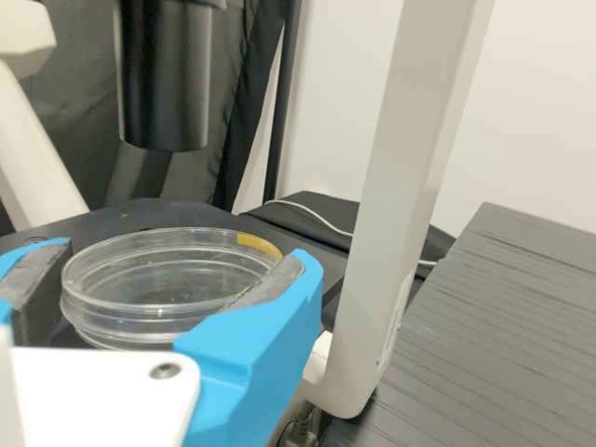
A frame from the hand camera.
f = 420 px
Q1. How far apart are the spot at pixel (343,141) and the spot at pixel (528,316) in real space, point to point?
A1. 71.5cm

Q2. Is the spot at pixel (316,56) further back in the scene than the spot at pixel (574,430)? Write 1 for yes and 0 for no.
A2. 1

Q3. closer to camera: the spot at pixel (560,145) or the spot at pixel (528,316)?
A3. The spot at pixel (528,316)

